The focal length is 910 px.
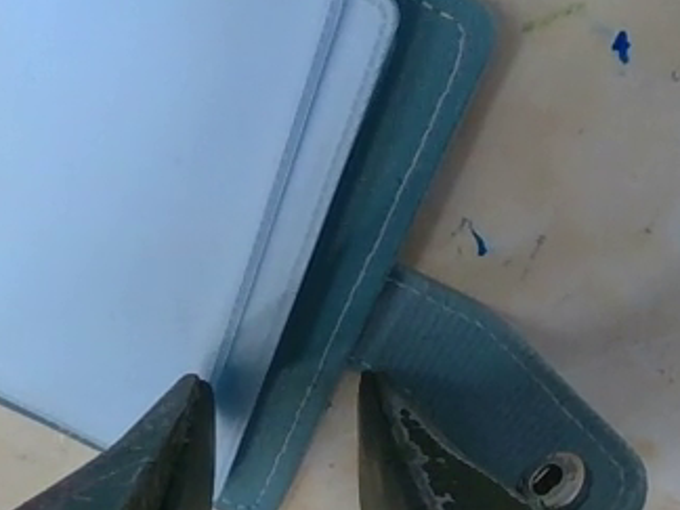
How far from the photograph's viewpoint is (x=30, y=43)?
5.07 inches

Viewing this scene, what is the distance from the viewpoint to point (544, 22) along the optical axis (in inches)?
4.71

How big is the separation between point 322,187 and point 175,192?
0.076 ft

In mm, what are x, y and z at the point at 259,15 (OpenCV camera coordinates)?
(-11, -31, 119)

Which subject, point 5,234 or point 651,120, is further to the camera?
point 5,234

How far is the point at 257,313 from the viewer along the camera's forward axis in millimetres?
140

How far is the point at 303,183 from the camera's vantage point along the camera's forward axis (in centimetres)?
12.7

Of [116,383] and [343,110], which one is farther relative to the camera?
[116,383]

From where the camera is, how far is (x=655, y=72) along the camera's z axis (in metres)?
0.12

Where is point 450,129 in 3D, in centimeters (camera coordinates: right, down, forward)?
(1.5, -1.7, 12.5)

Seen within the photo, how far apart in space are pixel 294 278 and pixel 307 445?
0.120 feet

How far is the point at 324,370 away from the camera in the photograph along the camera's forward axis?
5.77 inches

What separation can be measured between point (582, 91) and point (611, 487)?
0.07 meters

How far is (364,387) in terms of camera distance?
0.14m

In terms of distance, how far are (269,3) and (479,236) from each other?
0.05 meters

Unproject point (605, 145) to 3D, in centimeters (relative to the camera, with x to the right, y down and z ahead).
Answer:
(3.6, -1.5, 12.5)

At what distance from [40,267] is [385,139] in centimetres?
6.2

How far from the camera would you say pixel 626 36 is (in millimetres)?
118

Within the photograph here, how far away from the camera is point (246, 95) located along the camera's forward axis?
0.408 feet
